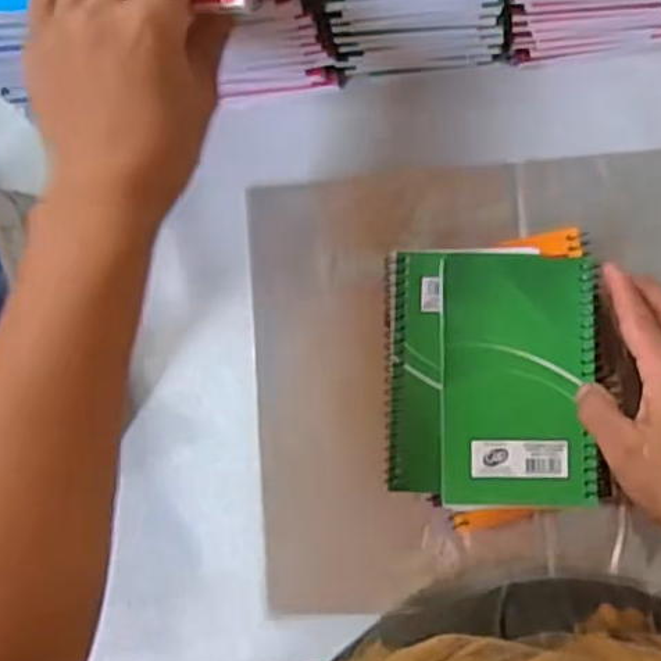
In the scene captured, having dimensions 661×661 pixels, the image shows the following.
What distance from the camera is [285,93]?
49.4 centimetres

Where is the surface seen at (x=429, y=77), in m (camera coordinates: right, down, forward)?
(0.061, -0.154, 0.480)

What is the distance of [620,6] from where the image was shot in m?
0.42

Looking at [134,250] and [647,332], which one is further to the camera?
[647,332]

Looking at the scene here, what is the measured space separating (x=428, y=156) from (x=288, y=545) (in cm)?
24.7

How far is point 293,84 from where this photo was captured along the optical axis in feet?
1.60

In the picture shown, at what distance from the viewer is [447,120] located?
0.48 m

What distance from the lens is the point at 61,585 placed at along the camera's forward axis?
0.32 meters

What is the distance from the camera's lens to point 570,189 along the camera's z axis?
1.528ft

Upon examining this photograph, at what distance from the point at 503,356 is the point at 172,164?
19.4cm

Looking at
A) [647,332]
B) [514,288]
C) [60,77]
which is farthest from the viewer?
[514,288]

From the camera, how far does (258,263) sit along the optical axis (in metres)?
0.49

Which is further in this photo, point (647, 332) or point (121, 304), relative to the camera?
point (647, 332)

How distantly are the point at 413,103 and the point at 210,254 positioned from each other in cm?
15.5

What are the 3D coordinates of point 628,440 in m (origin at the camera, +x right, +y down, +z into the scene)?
(0.138, 0.051, 0.361)

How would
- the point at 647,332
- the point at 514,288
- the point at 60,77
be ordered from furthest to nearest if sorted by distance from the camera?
the point at 514,288, the point at 647,332, the point at 60,77

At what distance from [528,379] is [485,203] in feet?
0.39

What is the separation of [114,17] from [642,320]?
10.80 inches

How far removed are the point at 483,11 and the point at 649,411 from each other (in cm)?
22.4

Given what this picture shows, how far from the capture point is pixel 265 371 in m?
0.49

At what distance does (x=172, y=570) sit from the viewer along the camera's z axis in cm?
48.1

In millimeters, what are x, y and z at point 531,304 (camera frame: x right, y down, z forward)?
(108, -14, 423)

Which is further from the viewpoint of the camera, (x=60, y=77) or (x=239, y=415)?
(x=239, y=415)
